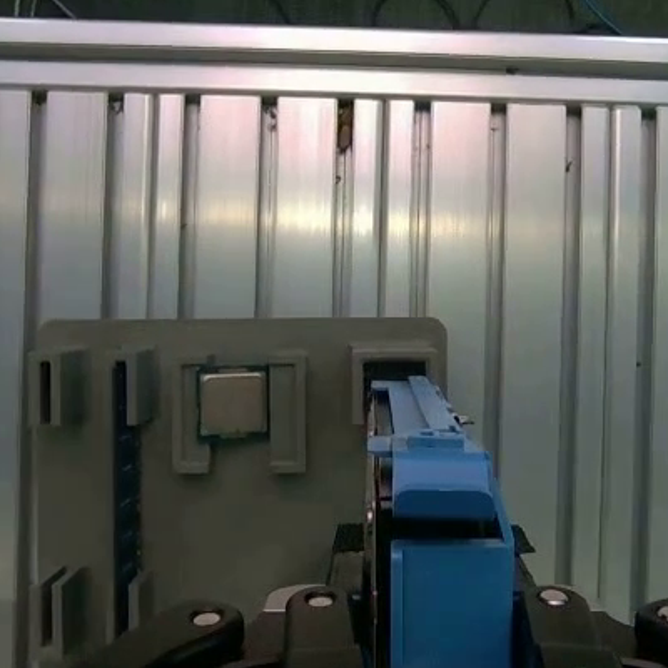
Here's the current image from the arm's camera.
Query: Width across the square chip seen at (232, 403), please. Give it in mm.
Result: 32 mm
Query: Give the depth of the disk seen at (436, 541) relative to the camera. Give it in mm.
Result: 117 mm
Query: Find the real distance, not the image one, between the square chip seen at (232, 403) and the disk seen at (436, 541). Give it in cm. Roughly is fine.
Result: 23 cm
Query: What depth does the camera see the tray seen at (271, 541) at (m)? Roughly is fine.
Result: 0.33 m
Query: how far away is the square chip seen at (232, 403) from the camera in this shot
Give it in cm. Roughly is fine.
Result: 33 cm
